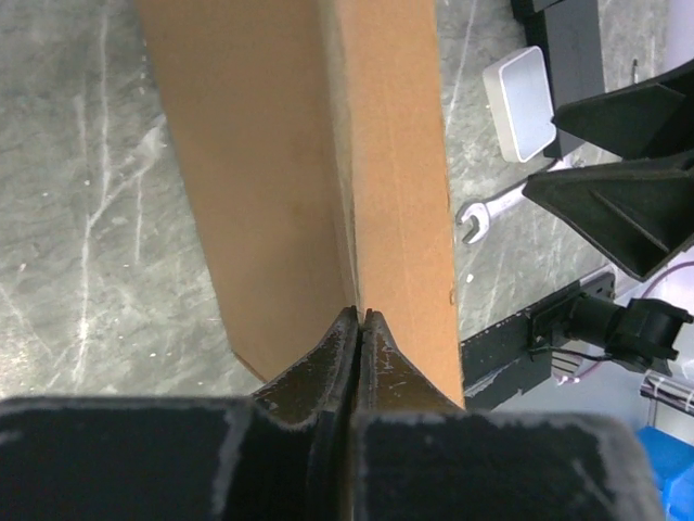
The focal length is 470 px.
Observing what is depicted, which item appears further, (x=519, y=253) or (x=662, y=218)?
(x=519, y=253)

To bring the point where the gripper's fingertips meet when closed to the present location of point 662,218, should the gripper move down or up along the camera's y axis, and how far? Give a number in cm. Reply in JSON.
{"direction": "up", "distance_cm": 3.9}

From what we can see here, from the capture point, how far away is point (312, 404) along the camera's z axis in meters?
0.08

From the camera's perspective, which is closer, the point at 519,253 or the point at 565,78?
the point at 565,78

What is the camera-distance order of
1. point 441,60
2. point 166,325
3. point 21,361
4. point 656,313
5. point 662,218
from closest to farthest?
point 662,218 < point 21,361 < point 166,325 < point 441,60 < point 656,313

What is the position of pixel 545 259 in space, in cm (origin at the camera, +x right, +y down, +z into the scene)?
(25.7, -0.1, 58.4)

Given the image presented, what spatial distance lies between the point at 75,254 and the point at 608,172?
315mm

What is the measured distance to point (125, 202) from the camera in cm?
31.6

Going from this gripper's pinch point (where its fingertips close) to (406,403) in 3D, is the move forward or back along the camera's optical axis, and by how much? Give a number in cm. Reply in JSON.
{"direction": "back", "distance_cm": 7.2}

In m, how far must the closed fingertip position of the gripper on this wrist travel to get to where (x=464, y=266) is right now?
0.38

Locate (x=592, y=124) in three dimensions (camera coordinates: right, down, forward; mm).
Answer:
(165, -91, 301)

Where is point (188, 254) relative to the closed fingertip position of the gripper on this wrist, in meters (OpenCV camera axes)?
(-0.119, -0.023, 0.196)

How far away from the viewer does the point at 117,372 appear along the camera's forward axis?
33.6 cm

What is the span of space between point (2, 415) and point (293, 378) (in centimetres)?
5.8

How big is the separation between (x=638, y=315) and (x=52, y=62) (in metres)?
0.61

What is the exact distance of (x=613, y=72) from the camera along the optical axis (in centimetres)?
58.2

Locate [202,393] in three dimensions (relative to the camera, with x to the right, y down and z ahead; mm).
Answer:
(-112, 104, 373)

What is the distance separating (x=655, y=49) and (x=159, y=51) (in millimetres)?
671

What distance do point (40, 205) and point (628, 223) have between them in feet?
1.10

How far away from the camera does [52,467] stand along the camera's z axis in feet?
0.11

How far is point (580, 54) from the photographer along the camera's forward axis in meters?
0.50

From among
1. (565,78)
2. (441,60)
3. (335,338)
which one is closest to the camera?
(335,338)

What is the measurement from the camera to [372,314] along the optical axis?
135 mm

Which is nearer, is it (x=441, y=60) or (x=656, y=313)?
(x=441, y=60)

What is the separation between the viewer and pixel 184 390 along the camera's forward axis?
36.5cm

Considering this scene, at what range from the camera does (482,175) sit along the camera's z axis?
1.605 ft
